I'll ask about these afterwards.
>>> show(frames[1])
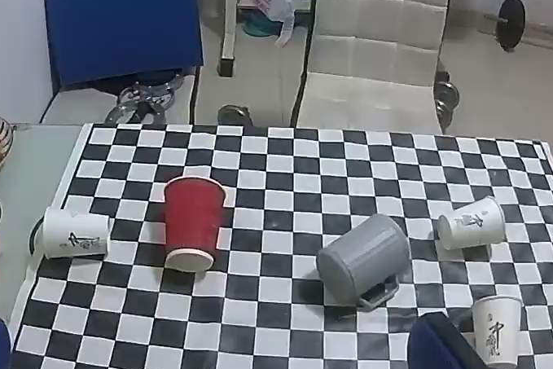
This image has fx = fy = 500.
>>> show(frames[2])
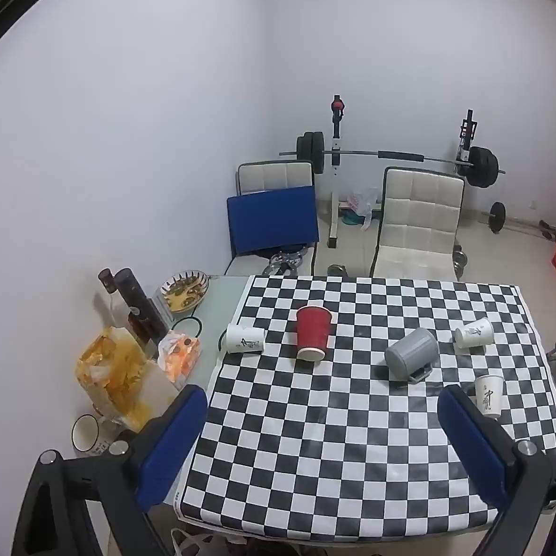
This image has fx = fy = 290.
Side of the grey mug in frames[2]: right.
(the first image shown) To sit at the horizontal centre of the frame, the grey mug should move left.
